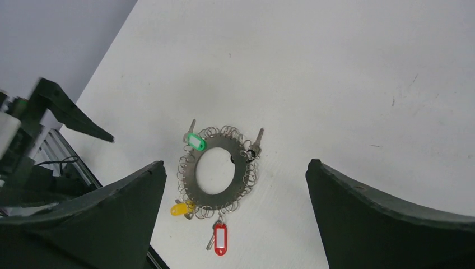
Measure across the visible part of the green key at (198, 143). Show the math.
True size: about 4.5 cm
Opposite edges: (187, 136), (205, 148)
Size in pixels = sqrt((205 - 187)^2 + (148 - 136)^2) = 22 px
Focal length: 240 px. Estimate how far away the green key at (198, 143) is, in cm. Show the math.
Depth = focal length * true size / size in pixels = 240 * 4.5 / 22 = 49.1 cm
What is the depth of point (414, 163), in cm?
30.5
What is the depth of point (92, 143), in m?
0.663
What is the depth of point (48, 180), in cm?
58.3
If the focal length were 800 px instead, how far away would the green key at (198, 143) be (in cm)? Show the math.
Depth = focal length * true size / size in pixels = 800 * 4.5 / 22 = 163.6 cm
